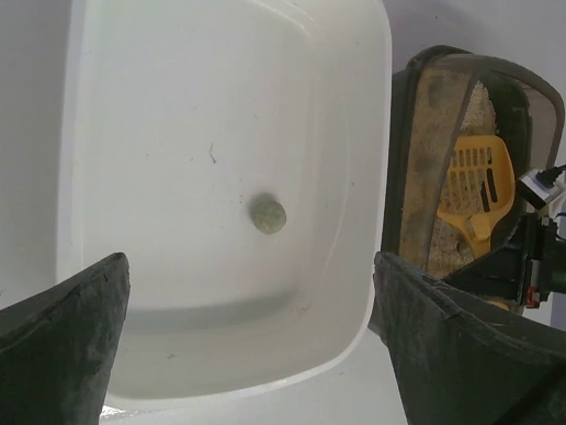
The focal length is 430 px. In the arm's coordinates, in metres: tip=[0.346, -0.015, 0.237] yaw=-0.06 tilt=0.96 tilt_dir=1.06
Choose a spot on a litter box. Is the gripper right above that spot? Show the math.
Litter box: pixel (227, 82)
Where the gripper would land: (105, 223)
Error right in the picture ≈ 0.111 m
Error up in the picture ≈ 0.123 m
Picture right, in the arm's axes = (cos(yaw), sin(yaw)) = (cos(-0.06), sin(-0.06)) = (0.998, -0.060)
Picture up, in the arm's axes = (-sin(yaw), cos(yaw)) = (0.060, 0.998)
Move = error right × picture right + error up × picture up = 0.111 × (0.998, -0.060) + 0.123 × (0.060, 0.998) = (0.118, 0.116) m
New position = tip + move = (0.346, -0.015) + (0.118, 0.116) = (0.464, 0.101) m
Length of the move = √(0.118² + 0.116²) = 0.165 m
Lined up (within 0.02 m)? 0.165 ≥ 0.02, so no
